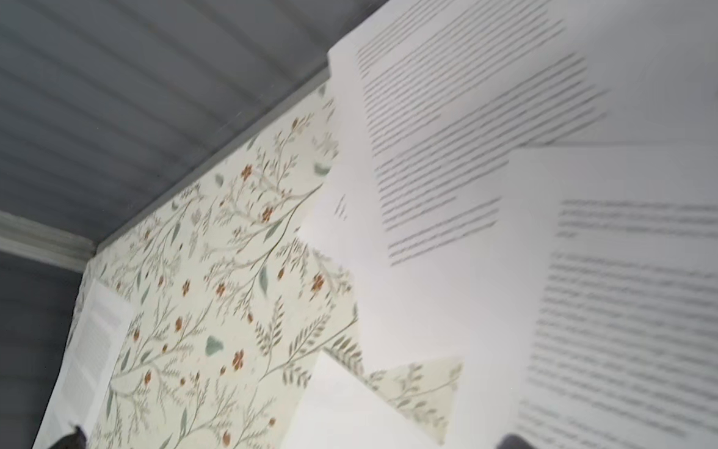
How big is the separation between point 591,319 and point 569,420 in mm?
44

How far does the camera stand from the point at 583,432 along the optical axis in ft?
0.66

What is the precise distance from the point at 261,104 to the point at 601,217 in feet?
1.26

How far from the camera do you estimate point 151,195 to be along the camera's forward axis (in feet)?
2.10

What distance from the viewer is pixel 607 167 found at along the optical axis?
0.762 ft

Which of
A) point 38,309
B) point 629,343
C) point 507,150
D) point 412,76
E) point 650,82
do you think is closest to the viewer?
point 629,343

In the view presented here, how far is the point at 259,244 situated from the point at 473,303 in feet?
0.72

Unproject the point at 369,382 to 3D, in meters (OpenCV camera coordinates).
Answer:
(0.004, 0.097, 0.274)

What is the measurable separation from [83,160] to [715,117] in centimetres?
65.8

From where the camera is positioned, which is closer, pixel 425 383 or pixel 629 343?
pixel 629 343

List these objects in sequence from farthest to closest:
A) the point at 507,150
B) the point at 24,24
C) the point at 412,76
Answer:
the point at 24,24 > the point at 412,76 > the point at 507,150

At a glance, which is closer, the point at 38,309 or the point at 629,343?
the point at 629,343

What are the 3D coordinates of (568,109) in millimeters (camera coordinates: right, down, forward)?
(115, -61, 255)

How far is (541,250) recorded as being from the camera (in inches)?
9.36

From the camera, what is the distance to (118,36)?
38.9 cm

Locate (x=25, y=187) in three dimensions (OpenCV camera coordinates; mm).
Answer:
(-542, -56, 592)

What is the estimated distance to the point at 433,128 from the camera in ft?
1.02

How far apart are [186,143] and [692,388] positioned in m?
0.54

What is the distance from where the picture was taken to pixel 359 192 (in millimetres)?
334

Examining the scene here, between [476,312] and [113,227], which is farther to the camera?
[113,227]

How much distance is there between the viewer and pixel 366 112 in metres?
0.36

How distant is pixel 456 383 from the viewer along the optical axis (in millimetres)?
241

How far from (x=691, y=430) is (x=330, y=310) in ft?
0.66
